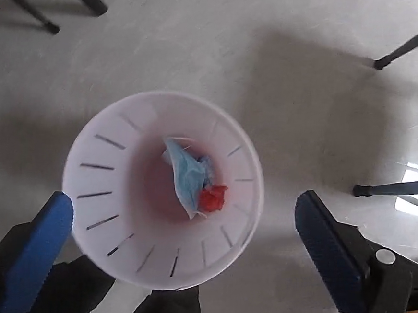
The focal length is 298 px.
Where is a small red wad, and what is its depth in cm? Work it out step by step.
Position in the image: (213, 198)
Edges: (209, 213), (214, 184)
Size in the image = sqrt((214 - 209)^2 + (213 - 184)^2) = 29 px
Real size ≈ 5.2 cm
Distance from the camera = focal length * real size / size in the image = 298 * 5.2 / 29 = 53.4 cm
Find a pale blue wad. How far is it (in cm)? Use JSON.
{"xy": [187, 178], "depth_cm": 51.9}
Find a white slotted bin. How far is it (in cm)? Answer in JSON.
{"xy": [107, 178], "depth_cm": 45.8}
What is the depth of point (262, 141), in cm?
84.3
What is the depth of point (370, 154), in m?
0.78
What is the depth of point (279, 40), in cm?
89.5
